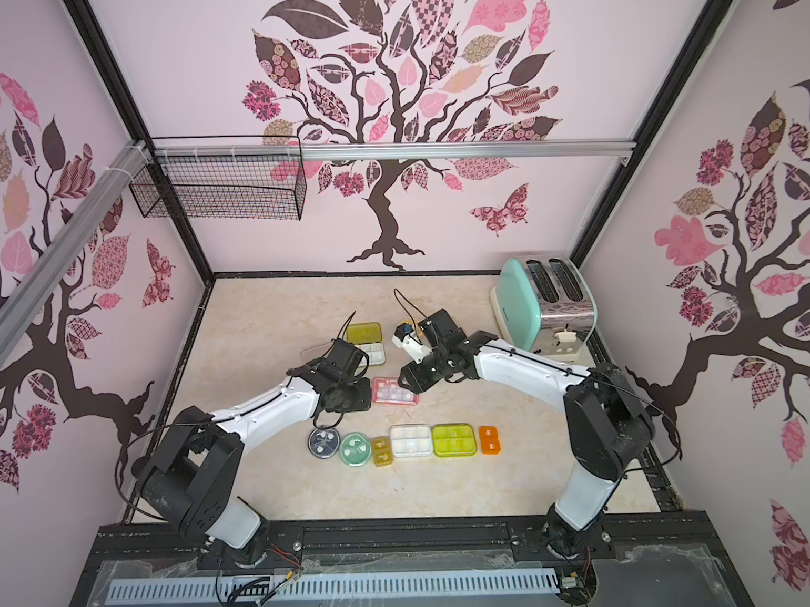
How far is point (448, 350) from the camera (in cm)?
71.7
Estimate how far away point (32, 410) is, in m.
0.630
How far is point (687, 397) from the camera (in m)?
0.829
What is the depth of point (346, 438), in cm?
87.4
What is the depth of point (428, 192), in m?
1.075
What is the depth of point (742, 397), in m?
0.690
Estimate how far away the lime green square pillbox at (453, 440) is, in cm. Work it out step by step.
Real size ≈ 10.2 cm
Edge pixels: (431, 440), (475, 440)
Apparent size = 475 - 431 = 44 px
Focal length ≈ 380 px
Distance from the camera = focal length × real size / apparent size = 380 × 10.2 / 44 = 88.1 cm
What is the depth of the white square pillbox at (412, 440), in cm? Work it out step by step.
Real size ≈ 9.6 cm
Edge pixels: (391, 440), (433, 440)
Apparent size = 433 - 391 = 42 px
Distance from the camera = focal length × real size / apparent size = 380 × 9.6 / 42 = 86.9 cm
